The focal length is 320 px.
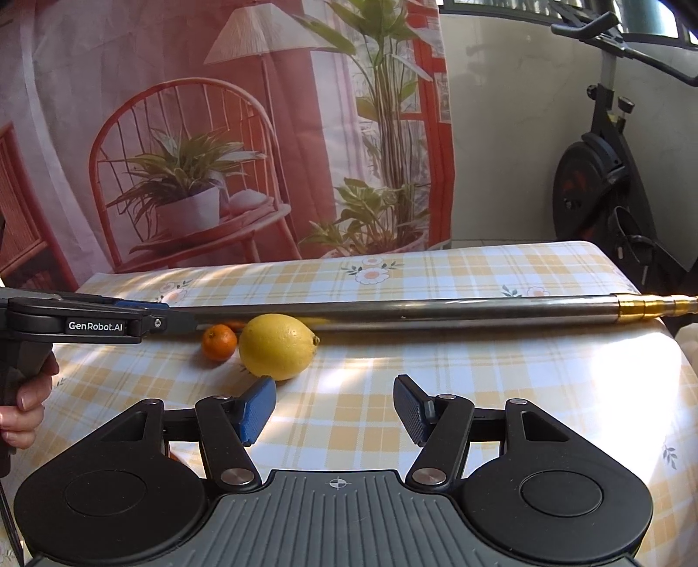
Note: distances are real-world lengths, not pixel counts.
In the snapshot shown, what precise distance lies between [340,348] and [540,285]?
228mm

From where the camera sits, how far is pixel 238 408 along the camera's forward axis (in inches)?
3.87

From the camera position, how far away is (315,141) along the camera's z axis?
0.66 metres

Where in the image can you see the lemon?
(279, 346)

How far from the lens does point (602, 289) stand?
0.28m

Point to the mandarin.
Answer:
(219, 343)

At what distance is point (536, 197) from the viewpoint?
1.10 metres

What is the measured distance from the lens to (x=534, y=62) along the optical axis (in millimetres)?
789

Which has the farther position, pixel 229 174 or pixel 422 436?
pixel 229 174

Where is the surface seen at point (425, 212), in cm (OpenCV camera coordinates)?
(25.5, -25.9, 86.6)

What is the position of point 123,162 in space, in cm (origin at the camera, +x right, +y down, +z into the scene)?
(-41.4, -27.9, 49.6)

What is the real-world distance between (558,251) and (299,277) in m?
0.34

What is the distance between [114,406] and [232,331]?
0.493 feet

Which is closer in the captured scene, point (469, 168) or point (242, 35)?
point (242, 35)

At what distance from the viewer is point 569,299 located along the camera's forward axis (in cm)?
24.0

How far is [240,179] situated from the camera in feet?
2.06

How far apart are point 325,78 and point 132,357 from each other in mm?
640

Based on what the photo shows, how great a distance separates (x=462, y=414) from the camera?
81mm

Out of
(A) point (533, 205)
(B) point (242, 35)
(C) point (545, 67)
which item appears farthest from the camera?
(A) point (533, 205)
